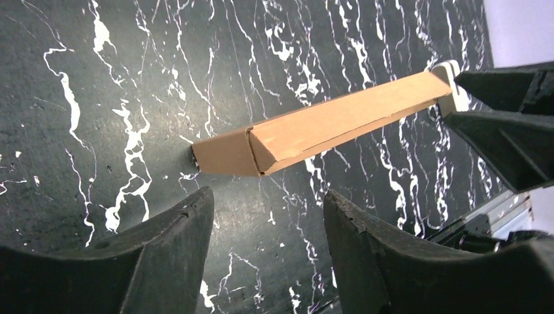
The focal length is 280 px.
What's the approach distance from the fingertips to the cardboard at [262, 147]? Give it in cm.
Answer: About 3.6 centimetres.
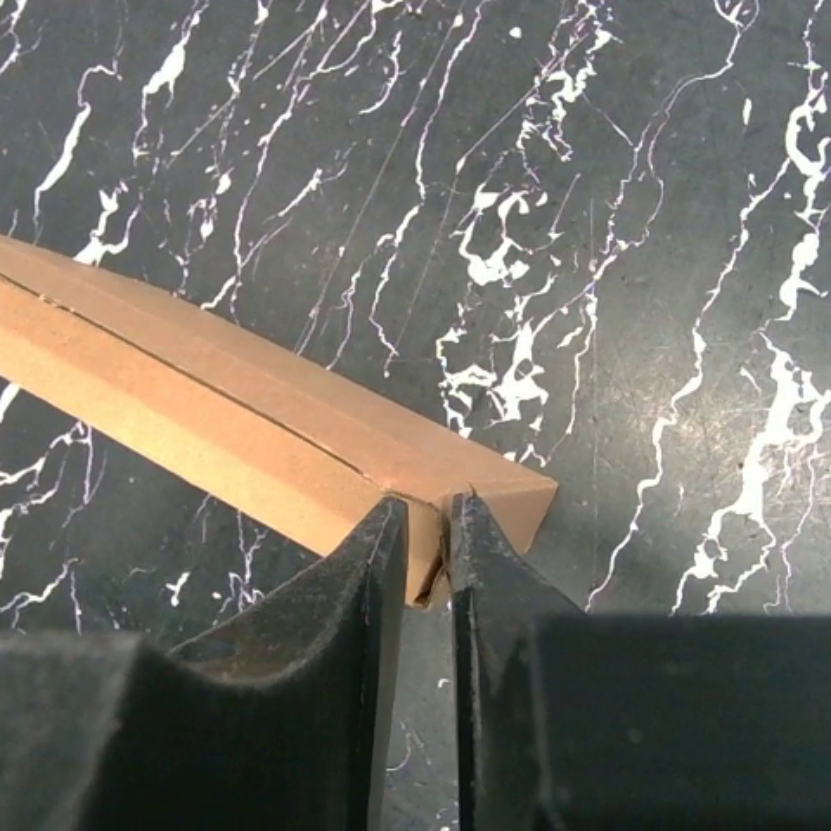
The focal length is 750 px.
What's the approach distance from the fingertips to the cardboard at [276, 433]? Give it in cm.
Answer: About 3.1 centimetres.
